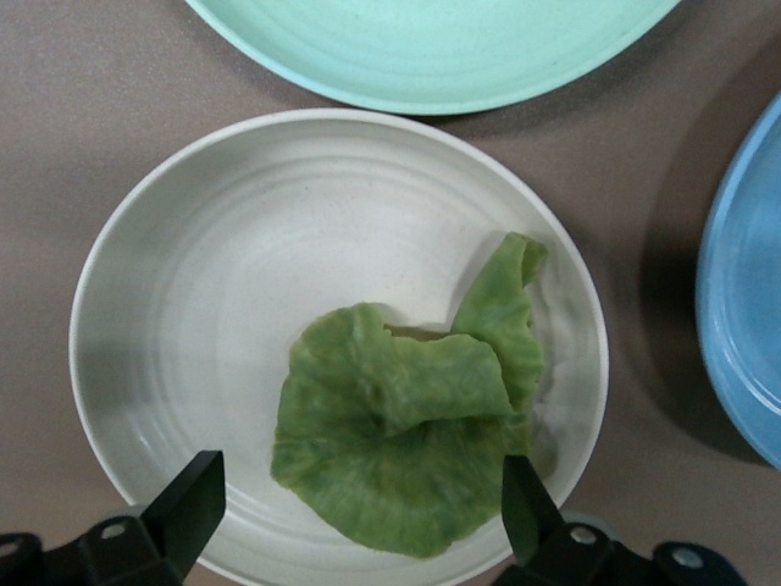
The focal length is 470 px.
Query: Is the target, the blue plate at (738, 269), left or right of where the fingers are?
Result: Right
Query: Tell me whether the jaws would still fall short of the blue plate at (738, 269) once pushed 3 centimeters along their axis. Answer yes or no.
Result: No
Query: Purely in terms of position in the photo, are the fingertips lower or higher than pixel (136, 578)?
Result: Higher
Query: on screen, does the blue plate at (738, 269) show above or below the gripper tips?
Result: Above
